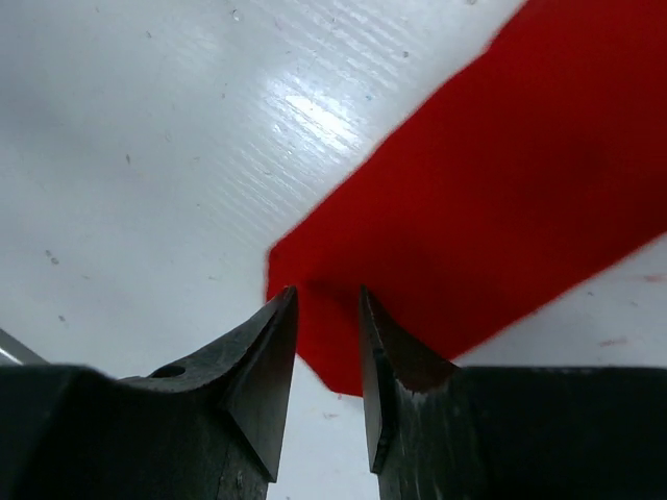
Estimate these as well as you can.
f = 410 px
| nearer to lens (the point at (53, 114) / the point at (513, 238)) | The point at (513, 238) |
| distance from camera to the point at (616, 67) | 10.7 centimeters |
| camera range to the point at (280, 24) | 13.0 centimeters |
| the point at (589, 72) observed depth | 10.9 centimeters |
| the point at (617, 175) range from camera | 11.7 centimeters |
| depth reading for the point at (73, 180) | 18.3 centimeters |
